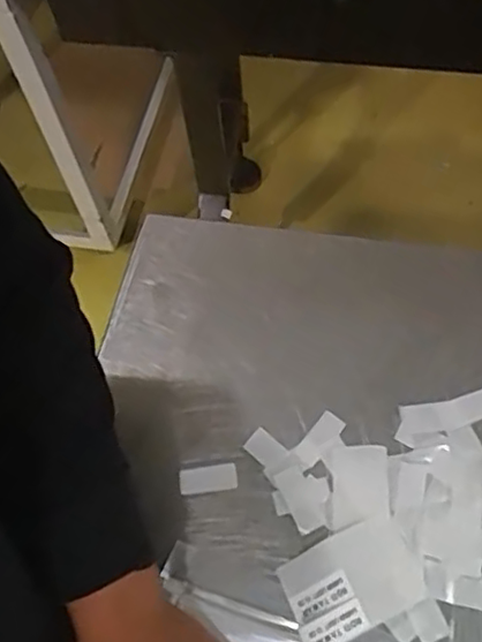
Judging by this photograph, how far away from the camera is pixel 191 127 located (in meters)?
1.154

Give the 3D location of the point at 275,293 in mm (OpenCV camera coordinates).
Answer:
(31, -24, 591)

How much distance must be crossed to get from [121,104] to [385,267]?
3.948 ft

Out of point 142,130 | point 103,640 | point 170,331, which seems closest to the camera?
point 103,640

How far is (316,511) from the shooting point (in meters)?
0.499

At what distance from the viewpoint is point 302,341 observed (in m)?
0.567

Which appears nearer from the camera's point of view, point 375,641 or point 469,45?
point 375,641

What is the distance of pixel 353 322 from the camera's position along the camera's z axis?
1.881ft

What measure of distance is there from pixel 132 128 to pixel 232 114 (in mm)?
376

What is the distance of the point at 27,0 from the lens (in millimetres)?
944

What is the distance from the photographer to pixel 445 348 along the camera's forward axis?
1.795ft

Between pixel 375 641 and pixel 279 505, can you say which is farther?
pixel 279 505

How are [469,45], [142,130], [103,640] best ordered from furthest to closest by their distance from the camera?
[142,130] → [469,45] → [103,640]

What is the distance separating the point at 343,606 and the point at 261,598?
5.7 cm

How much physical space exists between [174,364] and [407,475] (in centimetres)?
20.3

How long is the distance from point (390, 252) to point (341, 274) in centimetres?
4.9

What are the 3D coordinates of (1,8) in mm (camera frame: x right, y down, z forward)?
(-321, -424, 948)

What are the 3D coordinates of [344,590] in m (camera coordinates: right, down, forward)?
(0.070, 0.180, 0.461)

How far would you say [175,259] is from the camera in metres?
0.614

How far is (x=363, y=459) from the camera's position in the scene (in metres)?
0.512

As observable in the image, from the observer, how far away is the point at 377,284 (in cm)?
58.7

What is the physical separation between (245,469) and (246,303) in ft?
0.471

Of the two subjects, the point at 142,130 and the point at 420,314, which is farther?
the point at 142,130
